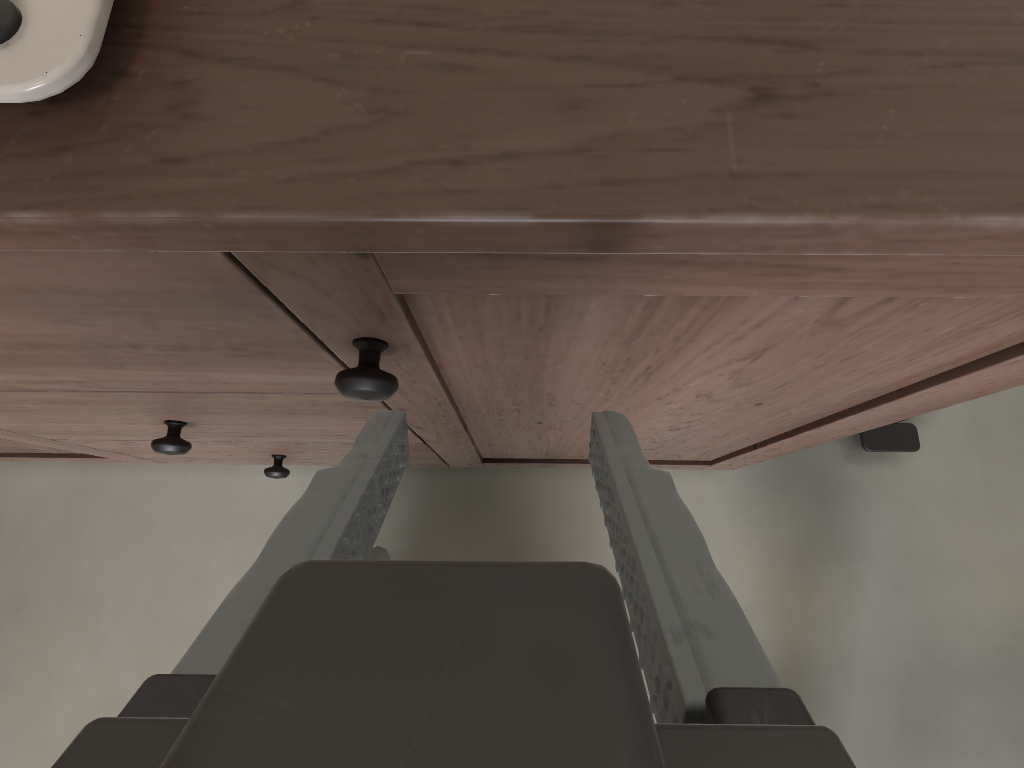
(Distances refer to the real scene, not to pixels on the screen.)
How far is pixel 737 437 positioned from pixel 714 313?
389 mm

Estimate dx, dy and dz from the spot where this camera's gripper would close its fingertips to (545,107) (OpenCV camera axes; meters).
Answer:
(0.015, -0.104, 0.002)

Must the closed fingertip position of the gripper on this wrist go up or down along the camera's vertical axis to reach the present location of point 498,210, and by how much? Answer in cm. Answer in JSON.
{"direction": "up", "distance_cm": 6.8}

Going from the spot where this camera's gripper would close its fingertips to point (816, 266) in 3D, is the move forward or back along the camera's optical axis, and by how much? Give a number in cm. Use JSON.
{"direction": "forward", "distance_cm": 4.0}

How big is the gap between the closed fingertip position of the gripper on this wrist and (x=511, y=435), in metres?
0.456

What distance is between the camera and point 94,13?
160 mm

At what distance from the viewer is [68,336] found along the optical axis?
0.296 m

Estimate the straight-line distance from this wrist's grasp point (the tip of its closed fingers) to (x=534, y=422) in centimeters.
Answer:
38.1

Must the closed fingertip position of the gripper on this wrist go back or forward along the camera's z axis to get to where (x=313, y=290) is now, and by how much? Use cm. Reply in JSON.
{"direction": "forward", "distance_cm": 6.7}

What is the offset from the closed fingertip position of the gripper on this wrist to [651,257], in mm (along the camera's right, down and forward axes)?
(58, -65, 35)

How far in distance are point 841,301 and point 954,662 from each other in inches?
36.67

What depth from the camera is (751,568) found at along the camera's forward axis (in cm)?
88.4

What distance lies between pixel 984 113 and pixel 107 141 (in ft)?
0.908

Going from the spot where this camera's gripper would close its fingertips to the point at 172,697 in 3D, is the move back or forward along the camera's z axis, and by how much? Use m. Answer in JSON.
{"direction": "back", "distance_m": 0.100}

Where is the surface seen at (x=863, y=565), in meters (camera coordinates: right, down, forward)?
(0.585, 0.302, 0.882)

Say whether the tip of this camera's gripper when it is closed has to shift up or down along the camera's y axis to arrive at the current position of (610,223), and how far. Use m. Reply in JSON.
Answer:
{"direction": "up", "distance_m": 0.065}

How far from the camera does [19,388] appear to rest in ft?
1.340

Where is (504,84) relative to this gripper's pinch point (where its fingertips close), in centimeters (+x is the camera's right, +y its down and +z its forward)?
(0.2, -11.3, 0.4)

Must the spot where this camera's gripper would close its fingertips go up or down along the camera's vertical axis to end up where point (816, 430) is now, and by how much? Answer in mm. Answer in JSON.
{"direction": "down", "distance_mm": 30}

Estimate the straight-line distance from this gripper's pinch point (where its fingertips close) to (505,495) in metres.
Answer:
0.774
